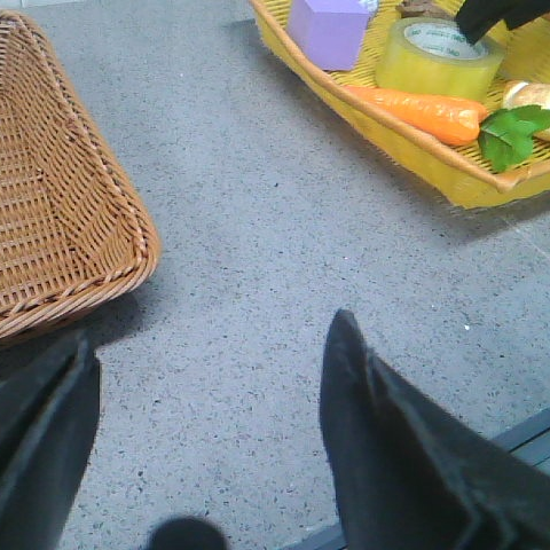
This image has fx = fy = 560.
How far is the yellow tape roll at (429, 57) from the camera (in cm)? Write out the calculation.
Actual size ≈ 10.3 cm
Edge pixels: (385, 50), (498, 66)
Apparent size = √((498 - 385)² + (66 - 50)²) = 114 px
Depth = focal length × actual size / apparent size = 560 × 10.3 / 114 = 50.6 cm
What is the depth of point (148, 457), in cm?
30.2
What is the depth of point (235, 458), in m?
0.305
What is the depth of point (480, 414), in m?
0.335
